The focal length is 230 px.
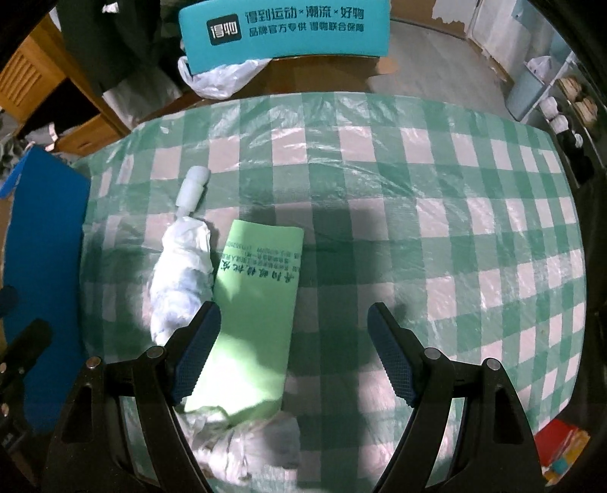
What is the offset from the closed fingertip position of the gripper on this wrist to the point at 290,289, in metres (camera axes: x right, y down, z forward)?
(-0.003, -0.004, 0.043)

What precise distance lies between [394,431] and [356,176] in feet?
0.73

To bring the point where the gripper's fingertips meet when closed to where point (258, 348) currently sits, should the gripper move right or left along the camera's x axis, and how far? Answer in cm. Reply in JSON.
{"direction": "left", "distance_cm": 2.8}

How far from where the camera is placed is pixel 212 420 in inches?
5.47

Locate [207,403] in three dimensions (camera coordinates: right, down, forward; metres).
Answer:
(-0.071, 0.130, 0.151)

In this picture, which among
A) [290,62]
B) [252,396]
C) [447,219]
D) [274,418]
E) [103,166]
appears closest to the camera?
[274,418]

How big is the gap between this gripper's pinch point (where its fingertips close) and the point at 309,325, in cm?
4.7

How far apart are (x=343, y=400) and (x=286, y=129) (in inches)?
9.19

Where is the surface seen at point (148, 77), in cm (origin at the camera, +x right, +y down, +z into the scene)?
(-43.7, -50.5, 46.6)

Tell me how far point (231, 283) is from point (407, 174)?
174 millimetres

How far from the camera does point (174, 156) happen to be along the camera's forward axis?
194mm

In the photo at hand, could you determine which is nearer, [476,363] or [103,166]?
[476,363]

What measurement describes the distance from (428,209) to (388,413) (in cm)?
17.6

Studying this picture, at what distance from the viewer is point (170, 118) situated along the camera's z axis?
0.638 ft

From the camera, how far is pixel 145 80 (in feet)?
1.51

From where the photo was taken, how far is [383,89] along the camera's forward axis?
2.122ft

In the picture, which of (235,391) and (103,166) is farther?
(103,166)

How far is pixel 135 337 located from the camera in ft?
0.52

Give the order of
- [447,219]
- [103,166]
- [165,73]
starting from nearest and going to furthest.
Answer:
[447,219] → [103,166] → [165,73]

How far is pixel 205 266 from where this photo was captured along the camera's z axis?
155 mm

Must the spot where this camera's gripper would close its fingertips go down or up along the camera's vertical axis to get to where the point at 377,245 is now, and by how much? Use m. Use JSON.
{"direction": "up", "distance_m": 0.036}

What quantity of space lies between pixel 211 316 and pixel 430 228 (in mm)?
179

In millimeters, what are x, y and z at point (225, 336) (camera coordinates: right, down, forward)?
(-53, 70, 165)

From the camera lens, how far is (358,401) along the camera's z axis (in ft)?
0.49

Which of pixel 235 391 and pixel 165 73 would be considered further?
pixel 165 73

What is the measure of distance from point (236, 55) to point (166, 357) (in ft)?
1.36

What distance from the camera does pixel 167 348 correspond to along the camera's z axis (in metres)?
0.07
